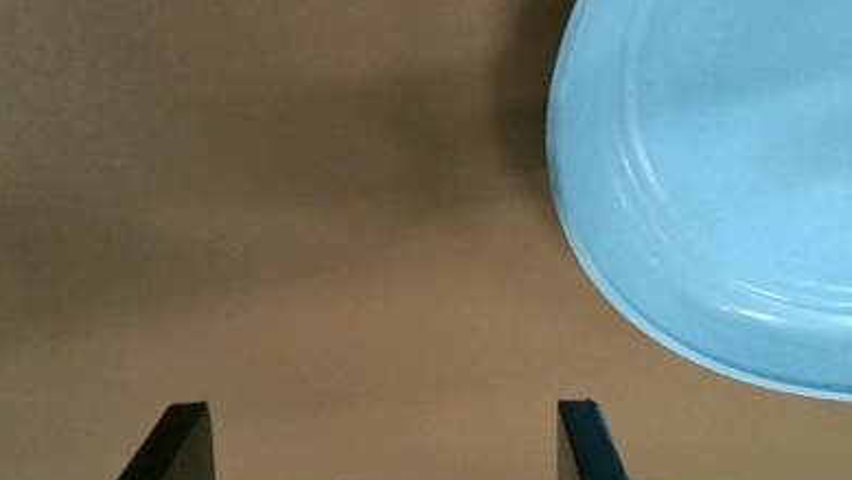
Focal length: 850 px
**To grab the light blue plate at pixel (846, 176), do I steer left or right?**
That's right.

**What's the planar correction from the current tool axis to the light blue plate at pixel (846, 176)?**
Move 0.111 m right and 0.041 m up.

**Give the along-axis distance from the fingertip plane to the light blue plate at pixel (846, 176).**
That'd be 0.048 m.

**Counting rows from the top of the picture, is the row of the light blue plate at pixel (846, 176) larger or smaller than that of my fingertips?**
The row number is smaller for the light blue plate at pixel (846, 176).

